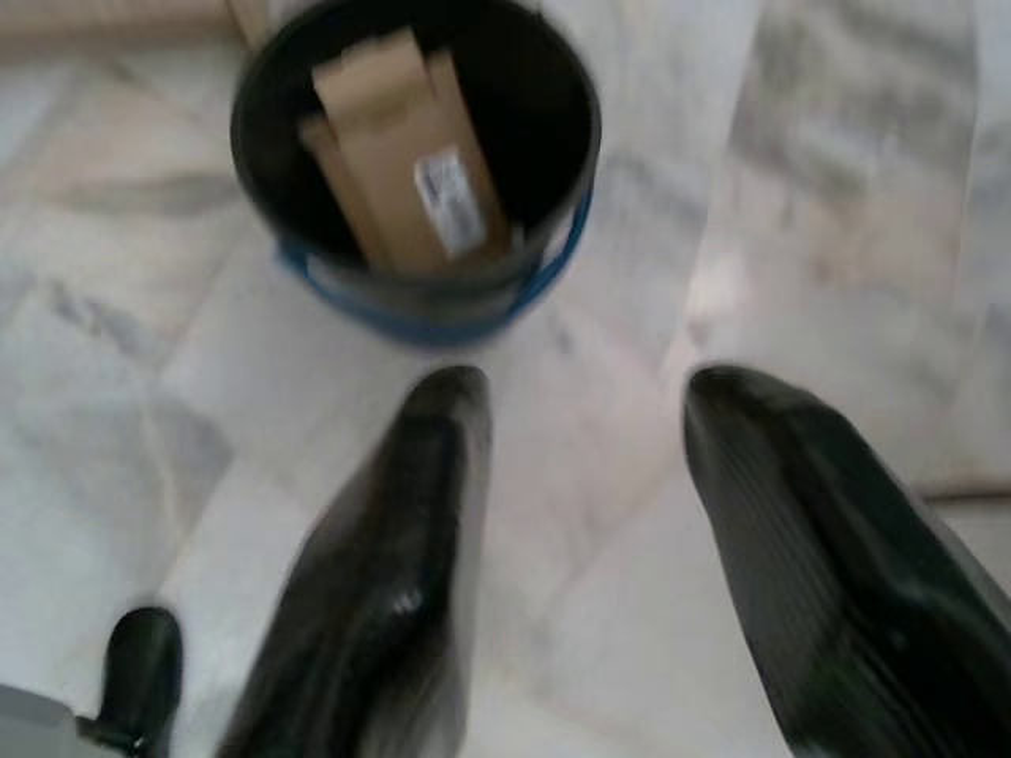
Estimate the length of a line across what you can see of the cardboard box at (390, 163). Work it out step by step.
Physical span ≈ 14.9 cm
Edge pixels: (330, 184), (474, 135)
Span in the image = √((474 - 330)² + (184 - 135)²) = 152 px
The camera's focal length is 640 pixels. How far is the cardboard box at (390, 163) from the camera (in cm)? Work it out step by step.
Distance from the camera = focal length · physical span / span in the image = 640 · 14.9 / 152 = 62.7 cm
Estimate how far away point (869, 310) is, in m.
0.81
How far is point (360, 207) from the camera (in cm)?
62.2
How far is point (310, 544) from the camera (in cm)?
6.4
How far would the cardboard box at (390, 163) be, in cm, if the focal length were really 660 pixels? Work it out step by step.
Distance from the camera = focal length · physical span / span in the image = 660 · 14.9 / 152 = 64.7 cm
